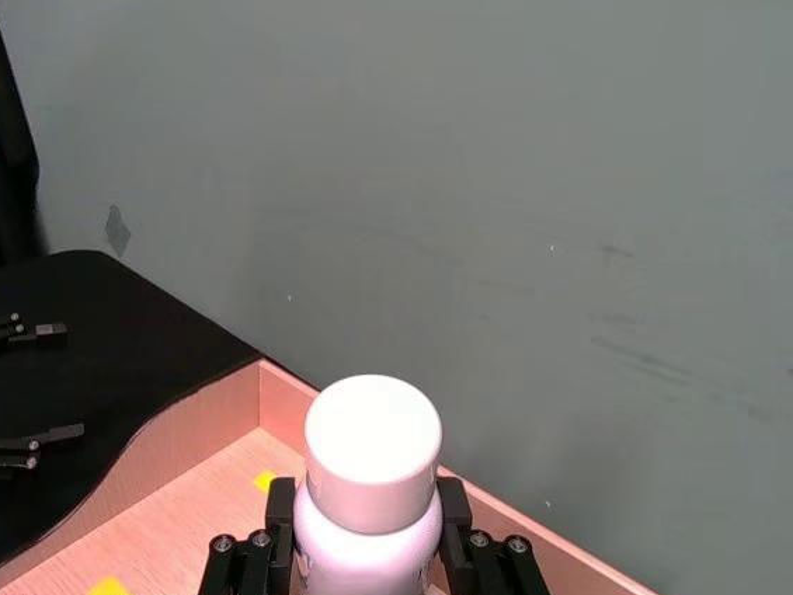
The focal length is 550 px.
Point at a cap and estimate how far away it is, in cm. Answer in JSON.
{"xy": [372, 435], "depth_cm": 13.1}
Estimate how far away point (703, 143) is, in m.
0.279
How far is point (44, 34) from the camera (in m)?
0.696
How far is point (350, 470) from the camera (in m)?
0.123
